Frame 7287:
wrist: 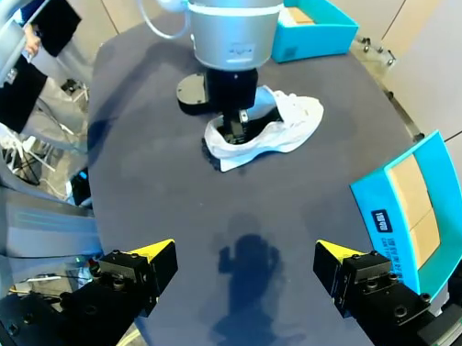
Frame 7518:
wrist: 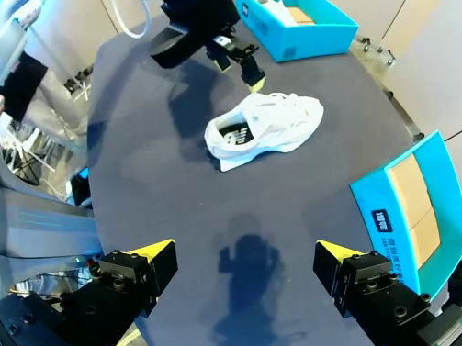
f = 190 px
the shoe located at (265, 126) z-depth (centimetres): 33.2
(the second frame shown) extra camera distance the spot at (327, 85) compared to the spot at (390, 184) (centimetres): 22.2
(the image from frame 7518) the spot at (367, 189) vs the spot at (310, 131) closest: spot at (367, 189)
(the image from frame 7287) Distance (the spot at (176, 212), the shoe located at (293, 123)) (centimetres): 31.6
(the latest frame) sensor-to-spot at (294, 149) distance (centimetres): 43.7
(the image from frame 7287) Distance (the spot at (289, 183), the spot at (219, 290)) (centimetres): 28.7
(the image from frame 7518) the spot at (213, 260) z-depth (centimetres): 38.6
